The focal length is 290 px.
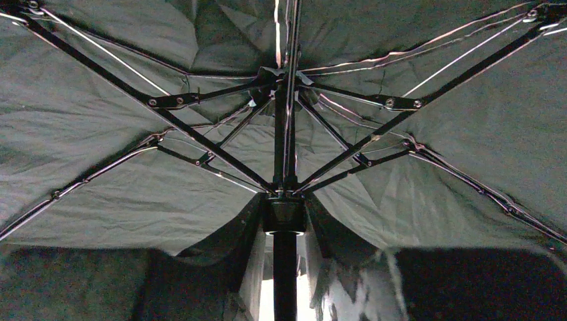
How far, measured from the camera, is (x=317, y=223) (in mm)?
101

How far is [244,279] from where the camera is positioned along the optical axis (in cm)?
7.6

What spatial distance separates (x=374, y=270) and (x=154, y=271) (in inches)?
1.13

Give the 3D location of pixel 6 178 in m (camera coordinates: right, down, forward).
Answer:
(-0.266, 0.014, 0.272)

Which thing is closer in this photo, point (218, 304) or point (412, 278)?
point (412, 278)

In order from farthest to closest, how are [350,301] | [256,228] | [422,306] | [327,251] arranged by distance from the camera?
1. [256,228]
2. [327,251]
3. [350,301]
4. [422,306]

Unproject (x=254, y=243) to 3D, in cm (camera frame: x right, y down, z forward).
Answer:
(-1.1, 2.7, 9.7)

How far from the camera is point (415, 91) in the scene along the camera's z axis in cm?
21.7

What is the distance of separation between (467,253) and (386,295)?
11 millimetres

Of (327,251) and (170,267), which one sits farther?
(327,251)

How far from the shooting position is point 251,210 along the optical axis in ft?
0.375

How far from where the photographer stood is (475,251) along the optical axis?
0.111 feet

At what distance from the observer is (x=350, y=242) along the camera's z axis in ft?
0.273

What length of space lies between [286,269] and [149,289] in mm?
87

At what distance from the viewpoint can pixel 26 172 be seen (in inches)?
10.62

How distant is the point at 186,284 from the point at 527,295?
4.3 cm

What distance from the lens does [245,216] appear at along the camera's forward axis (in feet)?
0.358

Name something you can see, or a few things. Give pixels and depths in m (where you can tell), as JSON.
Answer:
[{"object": "slider", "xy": [285, 215], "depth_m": 0.121}, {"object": "ribs", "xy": [200, 147]}]
